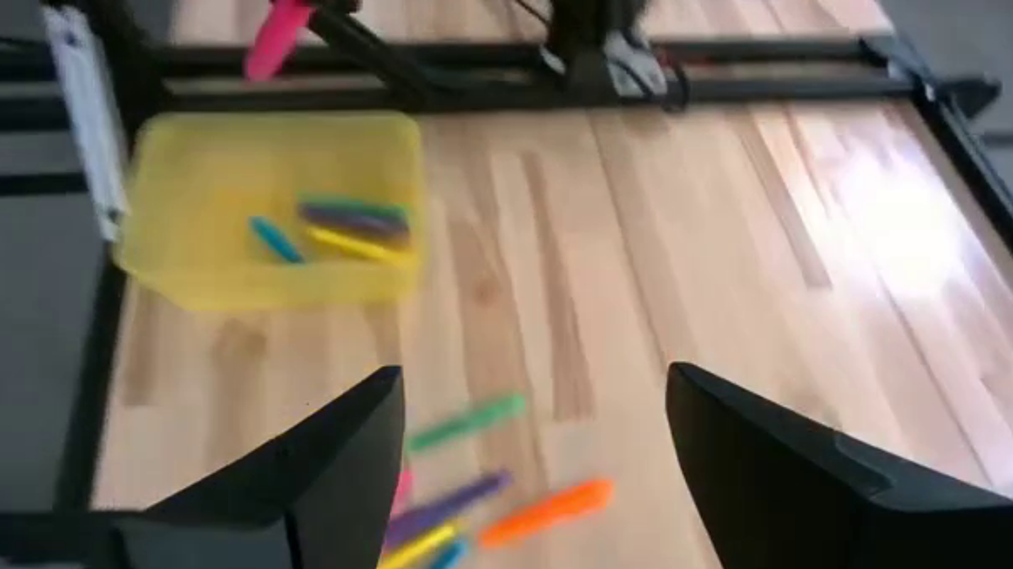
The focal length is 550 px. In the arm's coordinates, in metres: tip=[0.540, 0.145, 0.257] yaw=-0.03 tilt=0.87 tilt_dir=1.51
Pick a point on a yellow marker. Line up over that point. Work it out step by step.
Yellow marker: pixel (443, 532)
Where the gripper would land: (495, 538)
Error right in the picture ≈ -0.032 m
Error up in the picture ≈ 0.003 m
Picture right, in the arm's axes = (cos(yaw), sin(yaw)) = (cos(-0.03), sin(-0.03)) = (1.000, -0.030)
Picture up, in the arm's axes = (-sin(yaw), cos(yaw)) = (0.030, 1.000)
Move = error right × picture right + error up × picture up = -0.032 × (1.000, -0.030) + 0.003 × (0.030, 1.000) = (-0.032, 0.004) m
Target = tip + move = (0.540, 0.145) + (-0.032, 0.004) = (0.508, 0.149) m
Distance to move = √((-0.032)² + 0.004²) = 0.032 m
Lined up to begin with (within 0.02 m)? 0.032 ≥ 0.02, so no
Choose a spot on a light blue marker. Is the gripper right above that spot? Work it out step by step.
Light blue marker: pixel (436, 568)
Where the gripper would land: (495, 538)
Error right in the picture ≈ -0.036 m
Error up in the picture ≈ -0.017 m
Picture right, in the arm's axes = (cos(yaw), sin(yaw)) = (cos(-0.03), sin(-0.03)) = (1.000, -0.030)
Picture up, in the arm's axes = (-sin(yaw), cos(yaw)) = (0.030, 1.000)
Move = error right × picture right + error up × picture up = -0.036 × (1.000, -0.030) + (-0.017) × (0.030, 1.000) = (-0.037, -0.016) m
Target = tip + move = (0.540, 0.145) + (-0.037, -0.016) = (0.503, 0.129) m
Distance to move = √((-0.037)² + (-0.016)²) = 0.040 m
Lined up (within 0.02 m)? 0.040 ≥ 0.02, so no
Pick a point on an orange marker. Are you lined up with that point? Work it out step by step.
Orange marker: pixel (586, 497)
Where the gripper would land: (495, 538)
Error right in the picture ≈ 0.058 m
Error up in the picture ≈ 0.025 m
Picture right, in the arm's axes = (cos(yaw), sin(yaw)) = (cos(-0.03), sin(-0.03)) = (1.000, -0.030)
Picture up, in the arm's axes = (-sin(yaw), cos(yaw)) = (0.030, 1.000)
Move = error right × picture right + error up × picture up = 0.058 × (1.000, -0.030) + 0.025 × (0.030, 1.000) = (0.059, 0.023) m
Target = tip + move = (0.540, 0.145) + (0.059, 0.023) = (0.599, 0.168) m
Distance to move = √(0.059² + 0.023²) = 0.063 m
Lined up (within 0.02 m)? 0.063 ≥ 0.02, so no
